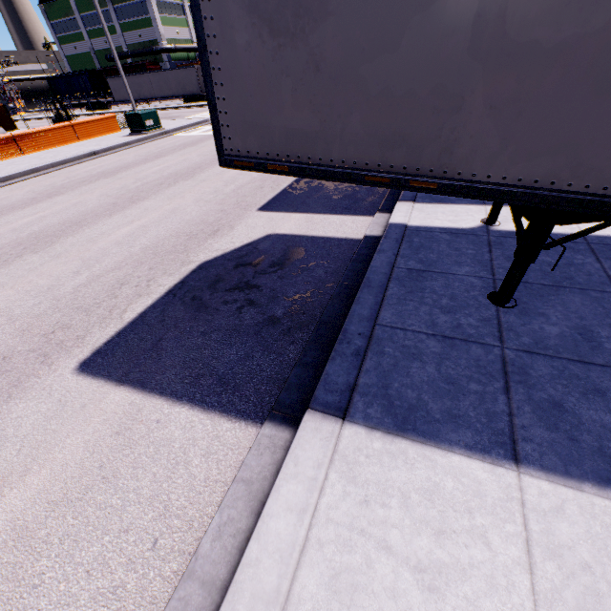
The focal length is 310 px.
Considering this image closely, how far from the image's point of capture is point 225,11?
266 centimetres

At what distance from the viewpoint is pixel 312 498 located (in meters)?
2.10

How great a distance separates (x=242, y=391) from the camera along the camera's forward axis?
126 inches

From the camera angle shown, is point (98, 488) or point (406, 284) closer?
point (98, 488)

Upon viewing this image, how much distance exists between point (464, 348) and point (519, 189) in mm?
1515

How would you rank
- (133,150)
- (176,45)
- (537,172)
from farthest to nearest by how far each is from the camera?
(176,45) > (133,150) > (537,172)

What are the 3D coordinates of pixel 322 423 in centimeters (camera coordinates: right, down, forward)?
(14, 98, 253)

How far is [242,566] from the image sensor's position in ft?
6.06

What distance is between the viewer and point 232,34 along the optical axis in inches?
108

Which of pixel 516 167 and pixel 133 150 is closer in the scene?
pixel 516 167

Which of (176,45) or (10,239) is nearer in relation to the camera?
(10,239)

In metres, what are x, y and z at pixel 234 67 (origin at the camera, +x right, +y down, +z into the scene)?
(-0.68, -2.26, 2.90)

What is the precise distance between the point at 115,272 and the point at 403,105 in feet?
17.4

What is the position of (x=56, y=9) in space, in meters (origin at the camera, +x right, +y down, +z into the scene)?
(-43.22, -51.52, 53.09)

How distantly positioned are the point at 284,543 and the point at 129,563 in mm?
1170

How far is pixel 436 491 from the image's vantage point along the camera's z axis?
2.09 m

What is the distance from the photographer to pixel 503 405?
8.31ft

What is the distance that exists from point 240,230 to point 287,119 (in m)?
3.70

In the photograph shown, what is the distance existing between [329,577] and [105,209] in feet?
32.0

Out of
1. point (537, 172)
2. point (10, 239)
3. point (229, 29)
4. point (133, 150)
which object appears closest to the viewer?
point (537, 172)

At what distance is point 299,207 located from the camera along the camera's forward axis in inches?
284

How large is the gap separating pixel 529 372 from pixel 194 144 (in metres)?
17.2

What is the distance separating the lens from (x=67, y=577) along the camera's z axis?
2119mm
